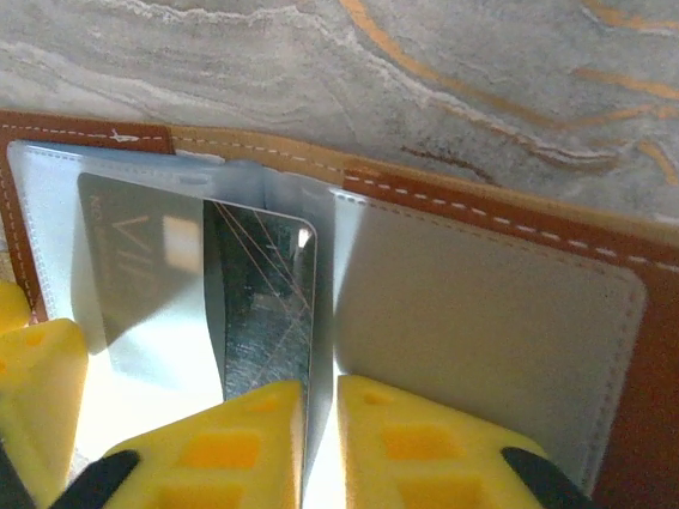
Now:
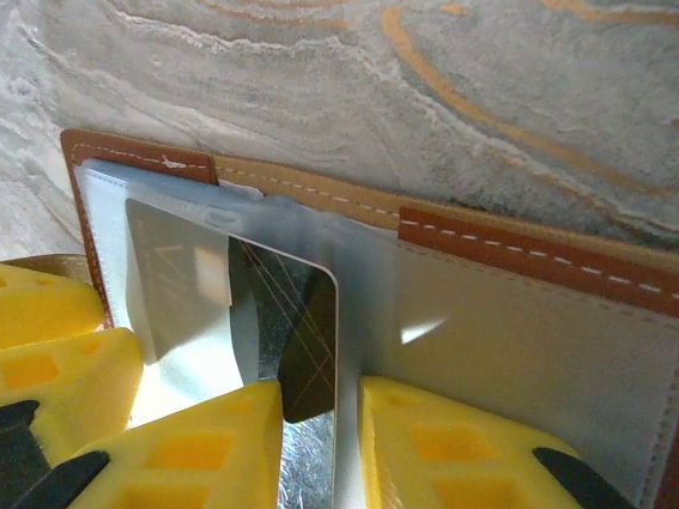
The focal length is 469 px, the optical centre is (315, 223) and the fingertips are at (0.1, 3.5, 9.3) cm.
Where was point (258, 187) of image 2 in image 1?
[218, 154]
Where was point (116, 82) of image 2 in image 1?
[46, 55]
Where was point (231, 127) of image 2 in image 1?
[184, 96]
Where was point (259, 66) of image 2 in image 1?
[215, 35]
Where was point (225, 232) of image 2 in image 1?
[199, 197]
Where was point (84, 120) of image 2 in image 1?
[2, 99]
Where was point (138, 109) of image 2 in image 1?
[73, 84]
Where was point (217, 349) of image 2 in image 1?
[186, 320]
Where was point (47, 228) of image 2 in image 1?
out of view
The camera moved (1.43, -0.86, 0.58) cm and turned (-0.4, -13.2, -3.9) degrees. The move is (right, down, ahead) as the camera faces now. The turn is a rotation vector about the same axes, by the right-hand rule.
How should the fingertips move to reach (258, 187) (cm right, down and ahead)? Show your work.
Same point in image 1: (218, 154)
Lens distortion: small
Without the rotation = (218, 154) rotated by (0.4, 13.2, 3.9) degrees = (332, 149)
Parallax in x = 332 - 258 = 74 px
Pixels from centre = 332 - 315 = 17 px
Depth = (focal length * move right - pixels from centre * move ahead) / parallax = (469 * 1.43 - 17 * 0.58) / 74 = (670.67 - 9.86) / 74 = 660.81 / 74 = 8.9 cm
Right of the camera = (x - centre x) * depth / focal length = (258 - 315) * 8.9 / 469 = -1.1 cm
Down from the camera = (y - centre y) * depth / focal length = (187 - 223) * 8.9 / 469 = -0.7 cm
From the fingertips = (right, down, depth) - fingertips = (-1.1, -0.7, 8.9) - (0.1, 3.5, 9.3) = (-1.2, -4.2, -0.4) cm
Is that point where the fingertips would close? no
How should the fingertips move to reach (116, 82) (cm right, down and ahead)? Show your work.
Same point in image 1: (46, 55)
Lens distortion: small
Without the rotation = (46, 55) rotated by (0.4, 13.2, 3.9) degrees = (185, 54)
Parallax in x = 185 - 116 = 69 px
Pixels from centre = 185 - 315 = -130 px
Depth = (focal length * move right - pixels from centre * move ahead) / parallax = (469 * 1.43 - (-130) * 0.58) / 69 = (670.67 - (-75.4)) / 69 = 746.07 / 69 = 10.8 cm
Right of the camera = (x - centre x) * depth / focal length = (116 - 315) * 10.8 / 469 = -4.6 cm
Down from the camera = (y - centre y) * depth / focal length = (82 - 223) * 10.8 / 469 = -3.2 cm
From the fingertips = (right, down, depth) - fingertips = (-4.6, -3.2, 10.8) - (0.1, 3.5, 9.3) = (-4.7, -6.7, 1.5) cm
Is that point where the fingertips would close? no
